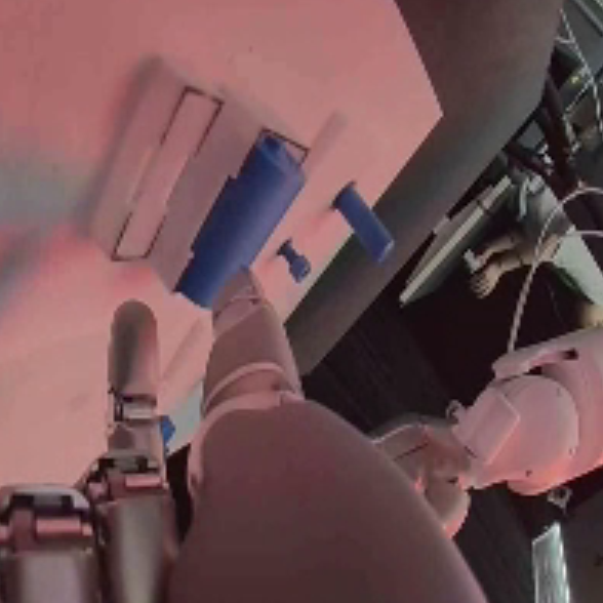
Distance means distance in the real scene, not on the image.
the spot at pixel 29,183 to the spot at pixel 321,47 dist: 0.120 meters
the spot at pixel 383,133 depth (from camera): 0.273 meters
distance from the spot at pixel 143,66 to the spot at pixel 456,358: 2.937 meters
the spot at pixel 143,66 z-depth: 0.110 meters
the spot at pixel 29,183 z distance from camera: 0.101 meters
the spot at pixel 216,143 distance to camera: 0.134 meters
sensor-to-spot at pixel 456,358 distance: 2.809 meters
